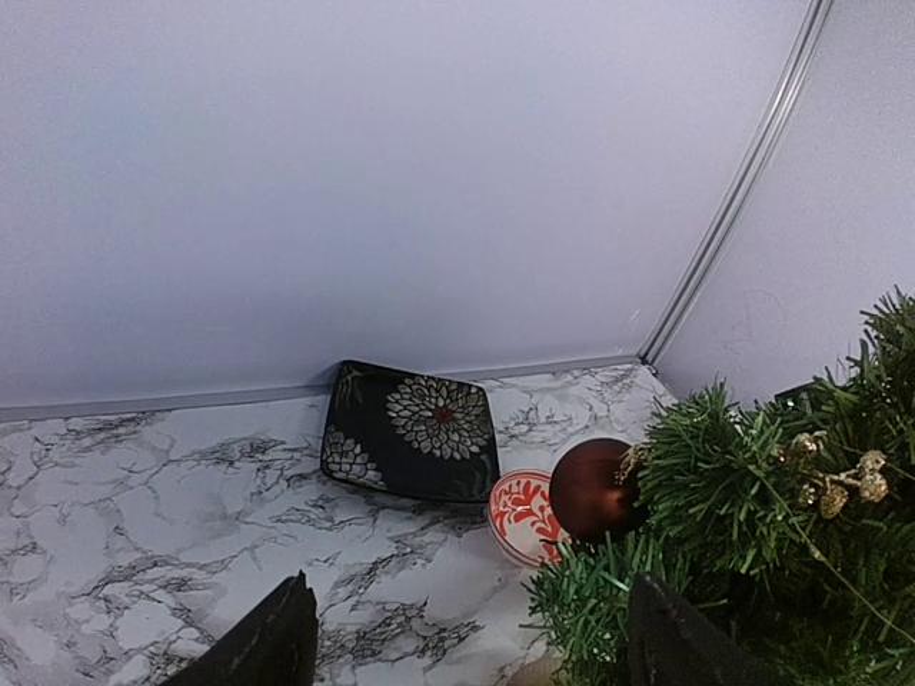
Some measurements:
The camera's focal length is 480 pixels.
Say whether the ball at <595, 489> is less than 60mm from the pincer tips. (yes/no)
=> No.
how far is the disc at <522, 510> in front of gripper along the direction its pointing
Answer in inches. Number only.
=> 12.3
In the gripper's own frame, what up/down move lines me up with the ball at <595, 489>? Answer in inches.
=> down: 1.7
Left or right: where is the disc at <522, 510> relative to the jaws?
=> right
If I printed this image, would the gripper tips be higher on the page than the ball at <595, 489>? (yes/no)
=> No.
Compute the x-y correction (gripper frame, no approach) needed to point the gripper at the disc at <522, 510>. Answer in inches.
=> right: 2.2, down: 10.6
